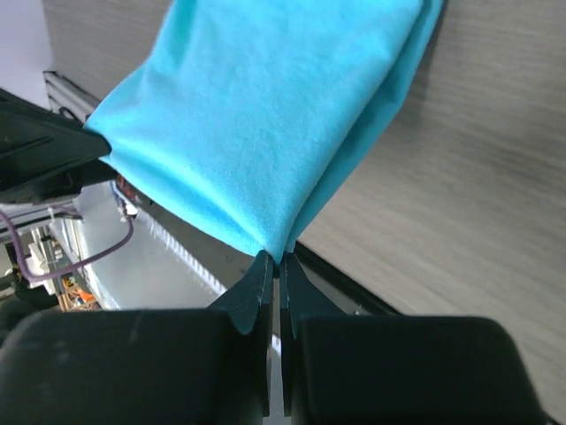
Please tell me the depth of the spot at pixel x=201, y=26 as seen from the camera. 24.2 cm
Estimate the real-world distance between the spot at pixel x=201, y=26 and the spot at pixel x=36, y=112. 12.8 cm
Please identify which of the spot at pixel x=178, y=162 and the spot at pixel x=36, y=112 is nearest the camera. the spot at pixel x=178, y=162
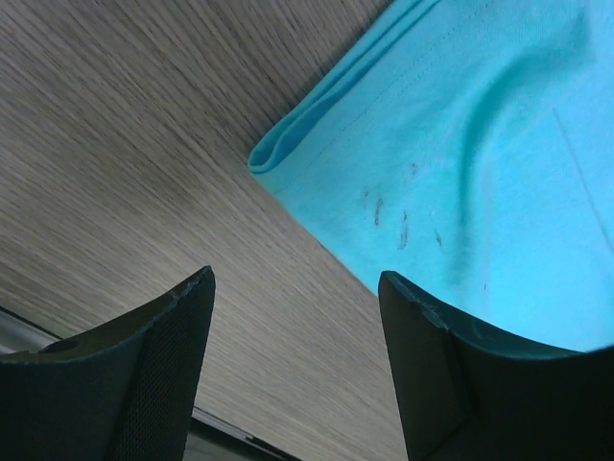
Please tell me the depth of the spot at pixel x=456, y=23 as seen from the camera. 15.6 cm
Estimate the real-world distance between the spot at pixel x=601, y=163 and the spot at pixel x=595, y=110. 3.6 cm
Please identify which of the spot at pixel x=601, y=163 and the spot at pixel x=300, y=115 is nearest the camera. the spot at pixel x=300, y=115
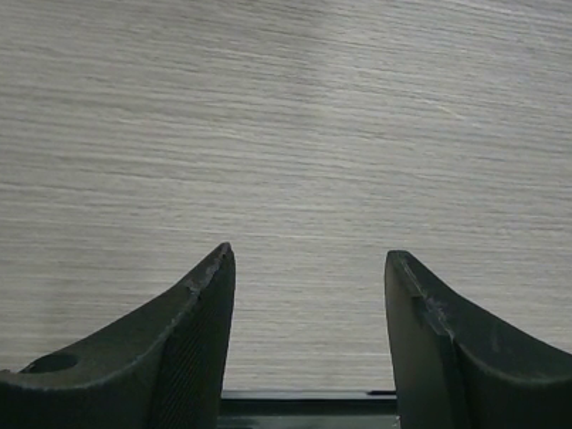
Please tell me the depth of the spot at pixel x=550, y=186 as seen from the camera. 27.1 cm
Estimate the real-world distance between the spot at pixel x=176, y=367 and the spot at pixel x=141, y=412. 1.6 cm
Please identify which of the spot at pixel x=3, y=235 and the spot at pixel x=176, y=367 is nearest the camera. the spot at pixel x=176, y=367
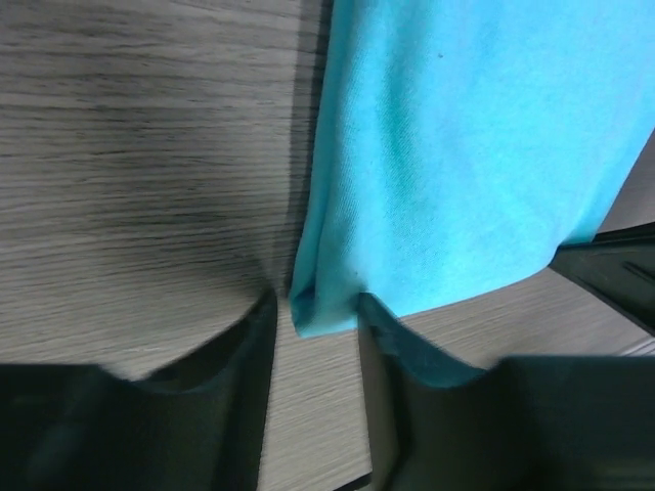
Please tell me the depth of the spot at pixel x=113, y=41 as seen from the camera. 8.5 cm
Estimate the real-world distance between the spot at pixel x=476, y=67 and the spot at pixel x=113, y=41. 10.2 cm
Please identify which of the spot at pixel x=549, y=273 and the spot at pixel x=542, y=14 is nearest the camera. the spot at pixel x=542, y=14
